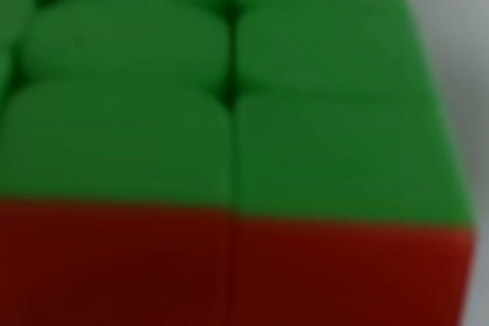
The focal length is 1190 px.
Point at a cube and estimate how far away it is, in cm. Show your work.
Location: (148, 39)
Opposite edges: (29, 32), (230, 49)
Size in pixels = √((230 − 29)² + (49 − 32)²) = 202 px
Actual size ≈ 1.9 cm
Depth = focal length × actual size / size in pixels = 1190 × 1.9 / 202 = 11.2 cm
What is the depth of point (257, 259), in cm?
9.1
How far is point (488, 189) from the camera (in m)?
0.16
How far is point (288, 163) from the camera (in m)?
0.10
